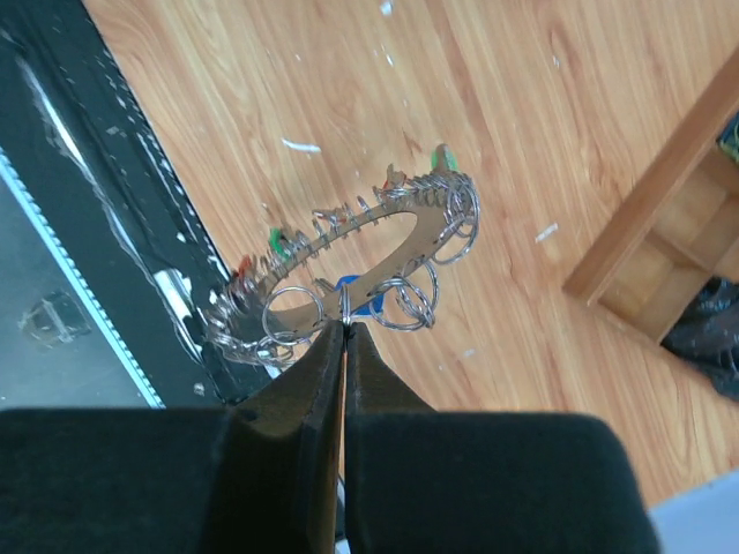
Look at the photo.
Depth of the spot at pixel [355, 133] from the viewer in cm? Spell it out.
Forty centimetres
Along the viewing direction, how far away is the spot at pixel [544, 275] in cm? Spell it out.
Forty-five centimetres
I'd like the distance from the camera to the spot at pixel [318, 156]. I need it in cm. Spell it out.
Forty centimetres
